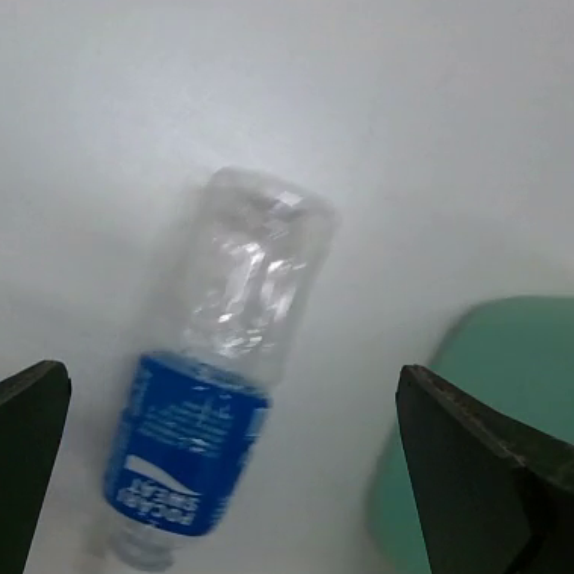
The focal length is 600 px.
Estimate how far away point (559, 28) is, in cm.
33.7
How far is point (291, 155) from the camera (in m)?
0.309
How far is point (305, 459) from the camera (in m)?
0.331
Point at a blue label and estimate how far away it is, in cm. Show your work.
Location: (193, 417)
Edge pixels: (119, 425), (242, 466)
Apparent size = √((242 - 119)² + (466 - 425)²) = 130 px
True size ≈ 5.9 cm
Distance = focal length · true size / apparent size = 600 · 5.9 / 130 = 27.2 cm
